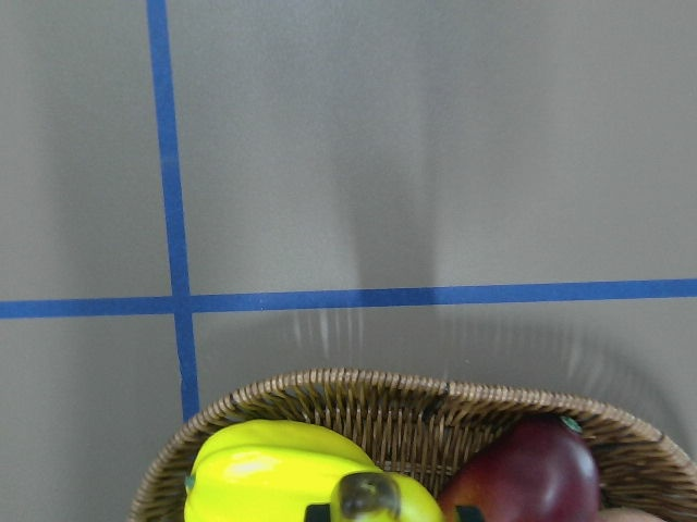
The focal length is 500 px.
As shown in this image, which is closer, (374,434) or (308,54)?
(308,54)

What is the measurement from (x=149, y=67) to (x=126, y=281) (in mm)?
114

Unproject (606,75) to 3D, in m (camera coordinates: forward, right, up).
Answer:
(0.253, 0.130, 0.093)

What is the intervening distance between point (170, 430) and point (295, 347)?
0.292 feet

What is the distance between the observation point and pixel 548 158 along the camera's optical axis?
26.0 centimetres

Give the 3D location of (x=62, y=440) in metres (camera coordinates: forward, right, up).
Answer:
(0.292, -0.167, -0.106)

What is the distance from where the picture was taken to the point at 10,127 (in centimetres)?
26.4

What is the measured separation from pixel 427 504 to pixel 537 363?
14.7cm

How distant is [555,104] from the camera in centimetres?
25.6

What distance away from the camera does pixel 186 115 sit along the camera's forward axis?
0.261 metres

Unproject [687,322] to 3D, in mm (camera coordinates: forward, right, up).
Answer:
(272, 184, -34)

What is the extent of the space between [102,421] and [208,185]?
0.151m

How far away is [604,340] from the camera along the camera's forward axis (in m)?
0.275

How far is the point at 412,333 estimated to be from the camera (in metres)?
0.277

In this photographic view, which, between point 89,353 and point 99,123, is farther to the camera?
point 89,353

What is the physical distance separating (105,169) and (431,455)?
0.767ft

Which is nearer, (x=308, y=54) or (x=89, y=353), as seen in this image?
(x=308, y=54)

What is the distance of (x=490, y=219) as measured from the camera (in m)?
0.266

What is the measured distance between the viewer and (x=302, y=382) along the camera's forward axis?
0.792 ft

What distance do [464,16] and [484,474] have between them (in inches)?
8.74

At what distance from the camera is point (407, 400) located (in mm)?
251
